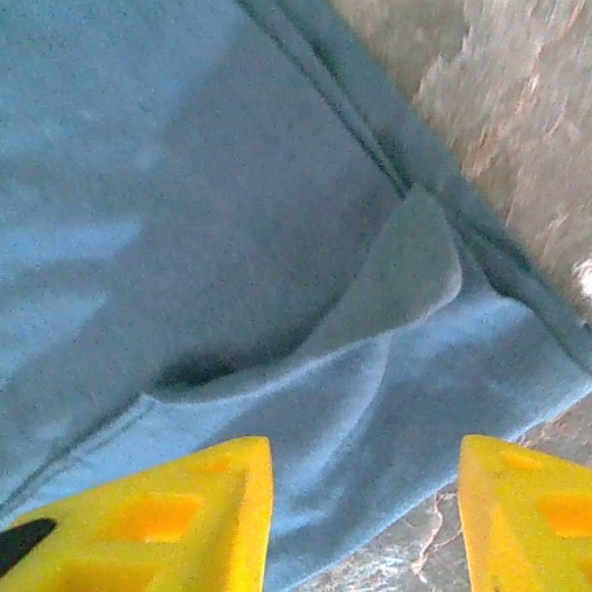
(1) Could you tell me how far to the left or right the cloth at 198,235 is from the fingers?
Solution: left by 5.1 cm
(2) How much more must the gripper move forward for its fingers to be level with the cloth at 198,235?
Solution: 8.0 cm
